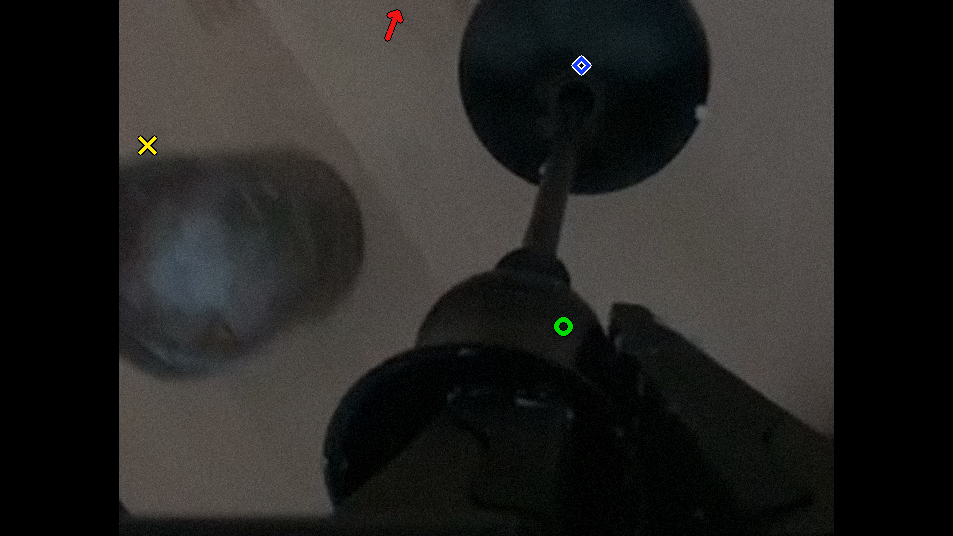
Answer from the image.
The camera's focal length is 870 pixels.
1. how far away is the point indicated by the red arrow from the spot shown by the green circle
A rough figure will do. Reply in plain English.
From the spot shown by the green circle to the point indicated by the red arrow it is 11 in.
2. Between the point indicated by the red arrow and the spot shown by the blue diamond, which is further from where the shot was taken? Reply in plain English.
Depth comparison of the spot shown by the blue diamond and the point indicated by the red arrow: the farther is the point indicated by the red arrow.
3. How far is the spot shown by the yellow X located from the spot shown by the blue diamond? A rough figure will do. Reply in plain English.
A string stretched from the spot shown by the yellow X to the spot shown by the blue diamond would measure 11 in.
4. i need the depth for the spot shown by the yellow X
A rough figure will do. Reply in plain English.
The estimated depth of the spot shown by the yellow X from the camera is 15 in.
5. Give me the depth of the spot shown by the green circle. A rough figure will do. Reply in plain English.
Measured from the camera, the spot shown by the green circle is 4 in away.
